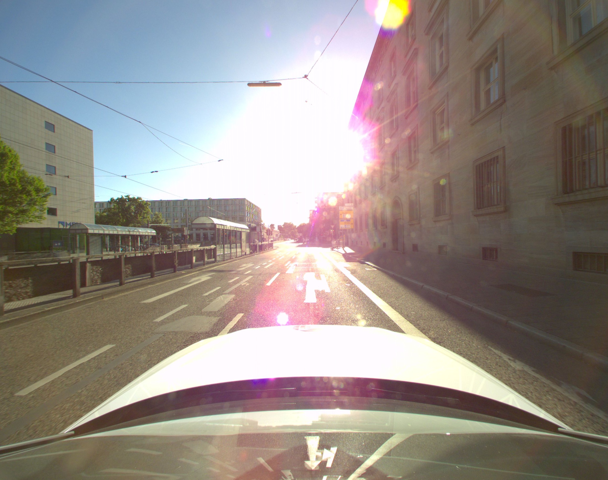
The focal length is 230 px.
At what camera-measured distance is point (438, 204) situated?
13.2 meters

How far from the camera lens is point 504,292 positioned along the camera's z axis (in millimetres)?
5566

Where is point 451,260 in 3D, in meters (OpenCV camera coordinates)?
(7.48, 1.13, 11.87)

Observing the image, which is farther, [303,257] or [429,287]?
[303,257]

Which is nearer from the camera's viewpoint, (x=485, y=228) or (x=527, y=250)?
(x=527, y=250)

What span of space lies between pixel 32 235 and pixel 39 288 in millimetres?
44447

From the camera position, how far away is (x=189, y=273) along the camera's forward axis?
10409mm

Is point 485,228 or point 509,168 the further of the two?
point 485,228

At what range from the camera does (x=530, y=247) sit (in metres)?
7.73

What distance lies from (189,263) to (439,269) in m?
11.6

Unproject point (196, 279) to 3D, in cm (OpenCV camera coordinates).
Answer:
(-435, 157, 888)

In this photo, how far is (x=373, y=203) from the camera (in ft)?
86.6

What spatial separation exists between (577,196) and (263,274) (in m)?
10.4

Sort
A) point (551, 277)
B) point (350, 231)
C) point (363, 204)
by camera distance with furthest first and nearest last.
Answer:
point (350, 231) → point (363, 204) → point (551, 277)

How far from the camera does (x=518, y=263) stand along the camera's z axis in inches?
322

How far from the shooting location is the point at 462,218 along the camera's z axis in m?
11.1

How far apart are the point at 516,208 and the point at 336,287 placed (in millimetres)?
7226

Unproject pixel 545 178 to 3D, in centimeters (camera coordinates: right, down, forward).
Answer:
(751, -187, 719)

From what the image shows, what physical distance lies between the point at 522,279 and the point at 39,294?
1242 cm

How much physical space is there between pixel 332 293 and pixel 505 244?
7.40m

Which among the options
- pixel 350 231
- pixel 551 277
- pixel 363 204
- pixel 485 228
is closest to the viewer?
pixel 551 277

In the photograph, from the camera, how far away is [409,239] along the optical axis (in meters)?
17.1

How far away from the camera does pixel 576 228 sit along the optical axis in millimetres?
6381
